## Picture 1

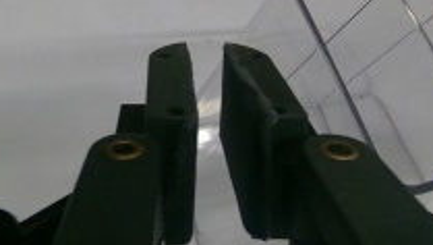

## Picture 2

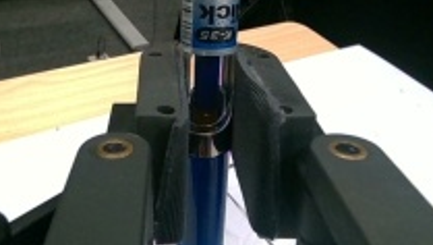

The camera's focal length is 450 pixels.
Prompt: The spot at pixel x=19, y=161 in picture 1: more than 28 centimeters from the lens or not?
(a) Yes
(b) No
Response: (b)

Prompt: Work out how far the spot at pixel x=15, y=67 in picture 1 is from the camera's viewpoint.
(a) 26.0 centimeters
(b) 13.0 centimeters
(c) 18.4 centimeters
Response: (c)

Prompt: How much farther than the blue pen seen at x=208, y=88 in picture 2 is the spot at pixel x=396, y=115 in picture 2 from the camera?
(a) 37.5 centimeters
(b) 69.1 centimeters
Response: (a)

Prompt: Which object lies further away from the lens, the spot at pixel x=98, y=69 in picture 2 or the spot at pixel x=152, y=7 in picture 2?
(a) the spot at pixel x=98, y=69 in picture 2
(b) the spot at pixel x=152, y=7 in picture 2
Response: (b)

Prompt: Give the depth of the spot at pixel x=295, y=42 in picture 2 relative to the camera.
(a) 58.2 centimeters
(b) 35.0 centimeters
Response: (a)

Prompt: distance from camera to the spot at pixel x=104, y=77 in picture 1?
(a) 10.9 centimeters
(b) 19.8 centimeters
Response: (b)

